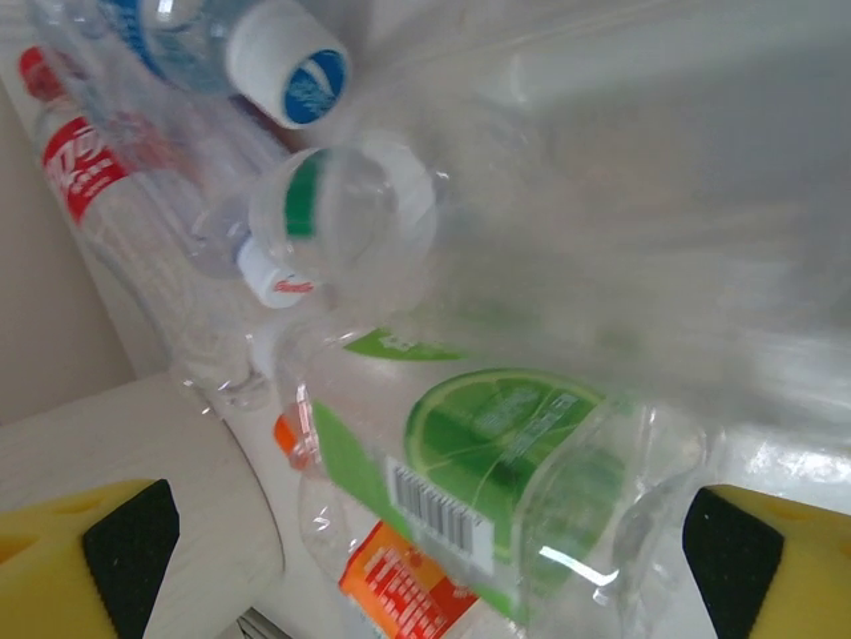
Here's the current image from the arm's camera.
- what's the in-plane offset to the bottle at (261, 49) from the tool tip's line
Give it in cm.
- Left: 4.8 centimeters, up: 7.4 centimeters
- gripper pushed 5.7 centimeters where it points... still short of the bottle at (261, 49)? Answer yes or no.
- Yes
